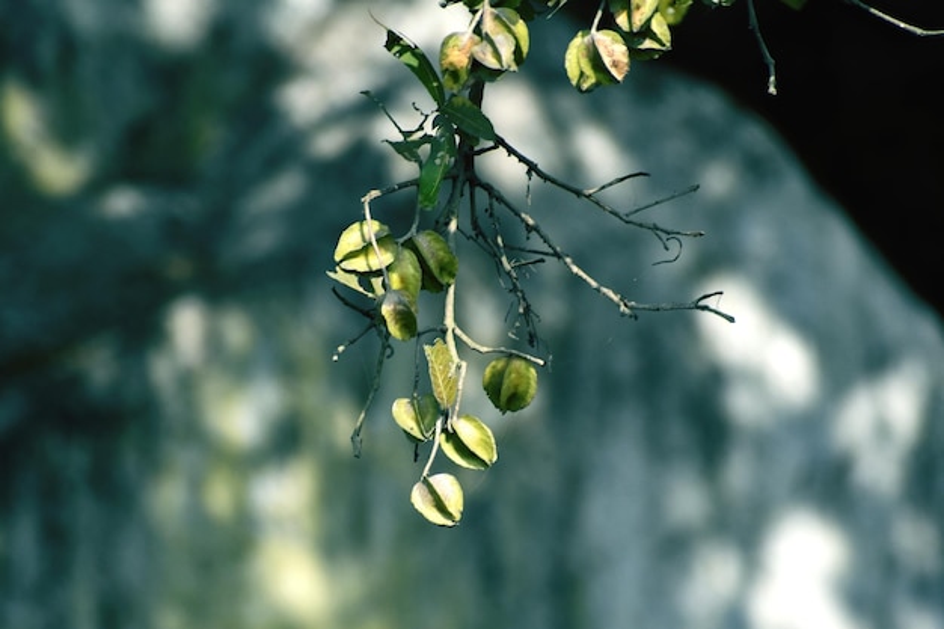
Width-wise, the green fruit near <364, 249> comes in at 0.019 m.
Width-wise, the thin twig near <591, 281> comes in at 0.003 m.
Between the green leaf near <436, 166> and the green fruit near <364, 249>, the distance is 0.041 m.
In real life, the thin twig near <591, 281> is about 0.116 m long.
The true length of the yellow-green fruit near <435, 260>, not its pixel size, is 0.022 m.
